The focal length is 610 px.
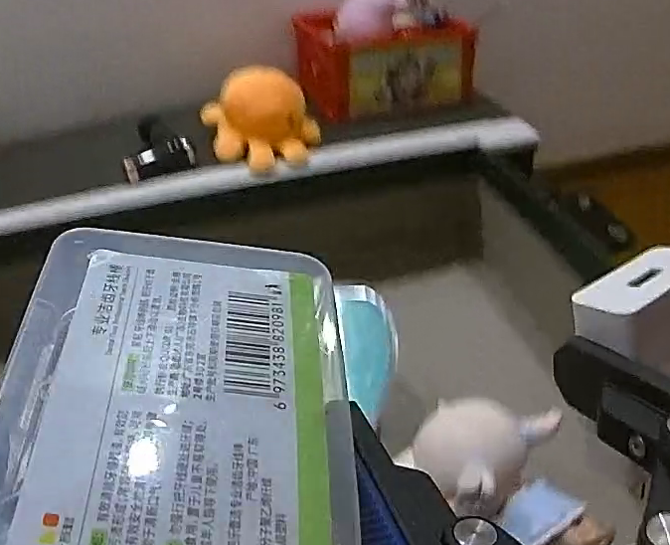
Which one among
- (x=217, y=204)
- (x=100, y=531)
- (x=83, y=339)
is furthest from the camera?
(x=217, y=204)

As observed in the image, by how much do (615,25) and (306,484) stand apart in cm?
182.6

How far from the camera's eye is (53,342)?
93 millimetres

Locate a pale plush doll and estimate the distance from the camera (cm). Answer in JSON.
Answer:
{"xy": [487, 464], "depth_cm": 17.3}

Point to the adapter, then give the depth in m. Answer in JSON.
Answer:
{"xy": [651, 311], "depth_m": 0.130}

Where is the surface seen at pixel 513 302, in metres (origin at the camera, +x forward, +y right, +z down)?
(0.280, 0.085, 0.014)

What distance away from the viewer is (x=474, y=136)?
1.092 m

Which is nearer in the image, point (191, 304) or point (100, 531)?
point (100, 531)

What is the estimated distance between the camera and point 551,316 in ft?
0.841

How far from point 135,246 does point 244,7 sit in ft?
3.748

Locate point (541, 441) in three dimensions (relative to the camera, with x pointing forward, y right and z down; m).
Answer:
(0.188, 0.070, 0.053)

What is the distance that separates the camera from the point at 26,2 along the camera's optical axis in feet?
3.091

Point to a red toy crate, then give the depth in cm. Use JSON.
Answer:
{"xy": [385, 61], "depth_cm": 108.0}

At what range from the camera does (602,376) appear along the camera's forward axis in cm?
12.9

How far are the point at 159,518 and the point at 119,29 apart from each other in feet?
3.786

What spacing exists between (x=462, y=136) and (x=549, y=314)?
2.905ft

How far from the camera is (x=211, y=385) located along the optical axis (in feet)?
0.312

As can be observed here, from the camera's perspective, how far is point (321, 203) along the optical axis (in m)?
0.275

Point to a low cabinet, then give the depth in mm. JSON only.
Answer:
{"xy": [70, 187], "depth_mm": 926}

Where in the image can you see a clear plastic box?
(159, 454)

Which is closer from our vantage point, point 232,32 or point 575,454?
point 575,454

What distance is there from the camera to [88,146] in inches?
40.98
